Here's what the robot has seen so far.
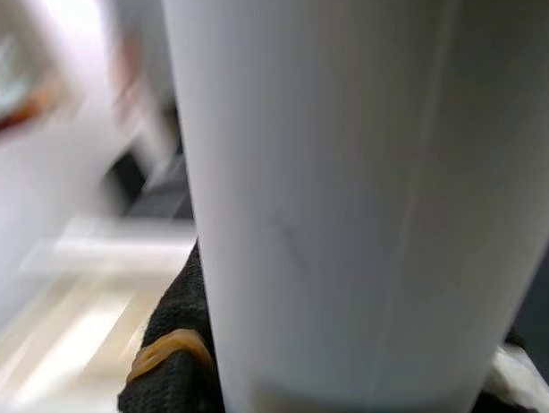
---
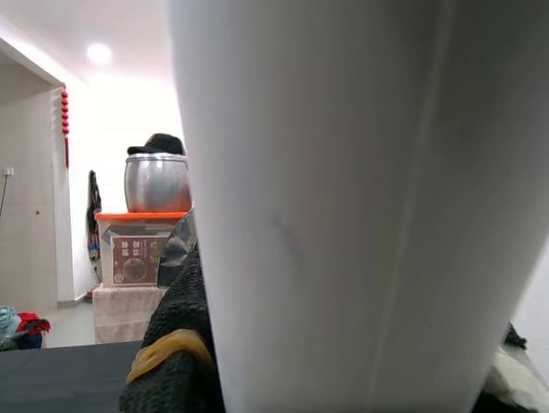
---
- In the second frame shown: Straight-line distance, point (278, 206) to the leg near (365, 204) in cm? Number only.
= 1.2
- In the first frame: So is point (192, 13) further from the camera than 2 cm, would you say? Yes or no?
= yes
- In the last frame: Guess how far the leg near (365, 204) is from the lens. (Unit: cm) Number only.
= 4.6
